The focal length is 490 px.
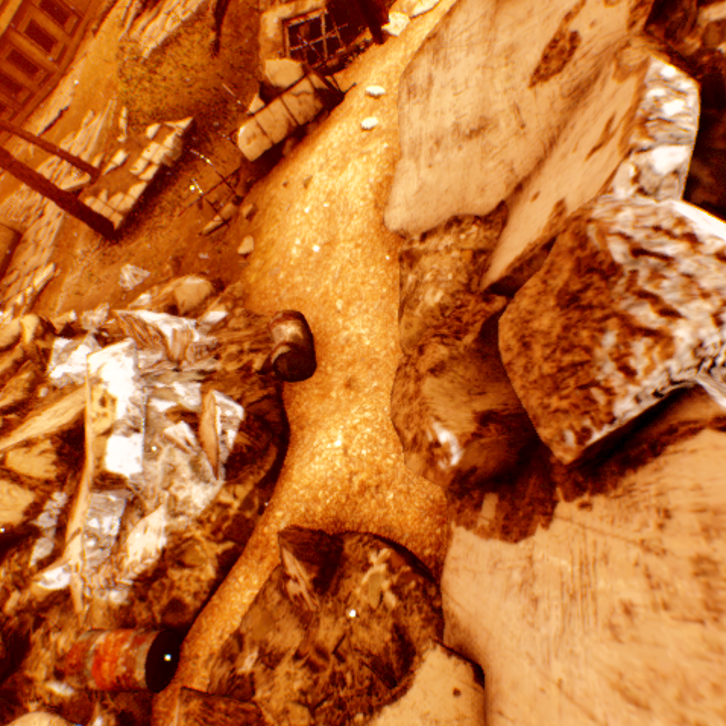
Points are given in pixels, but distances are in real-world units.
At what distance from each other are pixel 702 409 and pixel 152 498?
5.48 meters

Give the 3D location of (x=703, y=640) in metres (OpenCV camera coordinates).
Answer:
(1.35, 1.09, 1.80)

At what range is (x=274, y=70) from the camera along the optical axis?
8045 millimetres

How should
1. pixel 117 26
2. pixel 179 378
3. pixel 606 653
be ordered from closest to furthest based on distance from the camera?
pixel 606 653 → pixel 179 378 → pixel 117 26

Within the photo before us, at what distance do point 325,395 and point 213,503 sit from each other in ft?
5.78

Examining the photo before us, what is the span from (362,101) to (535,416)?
6947 mm

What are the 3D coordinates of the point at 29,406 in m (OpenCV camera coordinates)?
(-5.98, 0.80, 9.02)

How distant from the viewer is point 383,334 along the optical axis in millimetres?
5820

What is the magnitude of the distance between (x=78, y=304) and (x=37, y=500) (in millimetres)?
8329

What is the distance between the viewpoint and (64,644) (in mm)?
5674

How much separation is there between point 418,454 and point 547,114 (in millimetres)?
3385

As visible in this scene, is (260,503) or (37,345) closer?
(260,503)

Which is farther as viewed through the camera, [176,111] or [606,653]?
[176,111]

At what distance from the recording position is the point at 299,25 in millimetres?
9698

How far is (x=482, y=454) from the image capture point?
308cm

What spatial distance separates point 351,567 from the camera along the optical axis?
427 cm

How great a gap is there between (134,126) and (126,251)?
6278 millimetres

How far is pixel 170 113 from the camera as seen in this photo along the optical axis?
14.3 meters

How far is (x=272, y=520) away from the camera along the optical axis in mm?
5248

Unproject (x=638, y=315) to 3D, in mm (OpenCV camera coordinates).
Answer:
(1329, -227, 2293)

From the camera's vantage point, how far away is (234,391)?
20.9 ft

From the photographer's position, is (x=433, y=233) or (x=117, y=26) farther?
(x=117, y=26)

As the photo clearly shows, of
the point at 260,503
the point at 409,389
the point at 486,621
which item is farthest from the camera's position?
the point at 260,503
